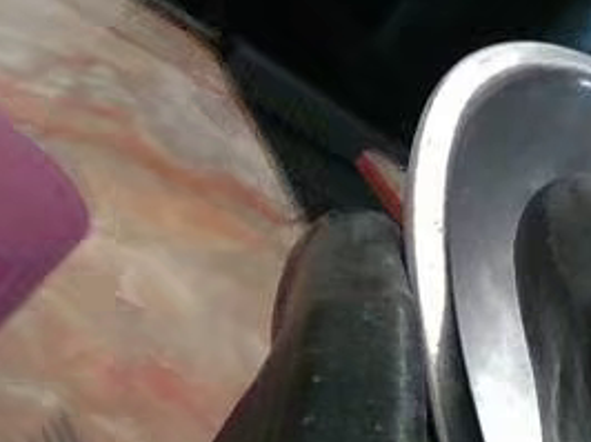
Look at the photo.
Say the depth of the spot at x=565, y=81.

16 centimetres.

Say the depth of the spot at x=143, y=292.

43 centimetres.

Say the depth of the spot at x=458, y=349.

9 centimetres.

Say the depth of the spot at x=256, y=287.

51 centimetres.

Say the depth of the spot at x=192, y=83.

80 centimetres.

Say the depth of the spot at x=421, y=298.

9 centimetres.

